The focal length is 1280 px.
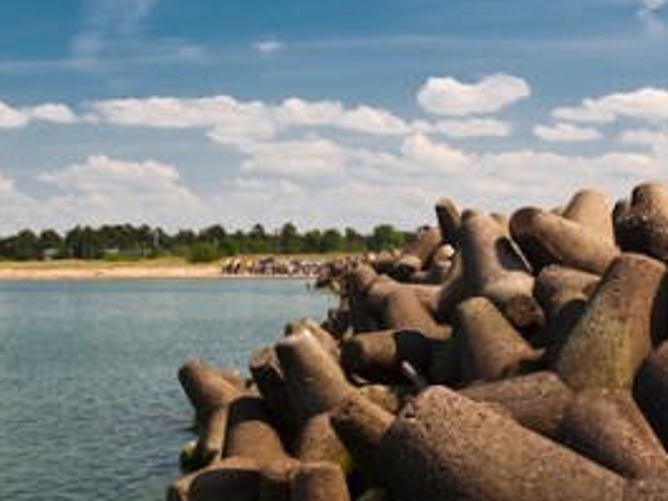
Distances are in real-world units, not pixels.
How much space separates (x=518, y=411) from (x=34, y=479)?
931 centimetres

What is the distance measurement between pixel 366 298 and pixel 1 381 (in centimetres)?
1360

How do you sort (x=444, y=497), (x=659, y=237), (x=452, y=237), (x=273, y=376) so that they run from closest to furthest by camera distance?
(x=444, y=497) → (x=659, y=237) → (x=273, y=376) → (x=452, y=237)

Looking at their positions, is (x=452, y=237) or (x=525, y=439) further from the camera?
(x=452, y=237)

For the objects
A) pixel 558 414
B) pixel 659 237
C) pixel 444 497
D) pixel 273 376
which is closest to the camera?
pixel 444 497

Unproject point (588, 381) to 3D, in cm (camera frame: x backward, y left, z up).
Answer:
(-942, -187, -96)

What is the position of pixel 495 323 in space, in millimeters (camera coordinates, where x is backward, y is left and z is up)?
(-11894, -1497, -674)

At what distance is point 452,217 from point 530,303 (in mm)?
9376

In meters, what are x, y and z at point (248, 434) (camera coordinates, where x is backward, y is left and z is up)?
(-13.80, 0.90, -1.94)

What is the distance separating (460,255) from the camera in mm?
16613

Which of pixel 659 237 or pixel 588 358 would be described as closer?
pixel 588 358

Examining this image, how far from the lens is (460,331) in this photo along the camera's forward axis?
12083mm

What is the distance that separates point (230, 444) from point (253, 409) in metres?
0.66

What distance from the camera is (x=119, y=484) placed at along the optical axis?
52.6 feet

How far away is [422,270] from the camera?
22979 millimetres

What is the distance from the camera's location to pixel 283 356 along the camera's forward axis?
13.2m

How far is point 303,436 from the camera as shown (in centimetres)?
1228

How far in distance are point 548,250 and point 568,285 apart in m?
2.92

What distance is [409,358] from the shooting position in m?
14.4

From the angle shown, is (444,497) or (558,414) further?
(558,414)

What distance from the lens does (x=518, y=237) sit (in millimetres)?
15520

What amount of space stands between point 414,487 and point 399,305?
34.4ft

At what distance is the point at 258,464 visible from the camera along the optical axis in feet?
42.5
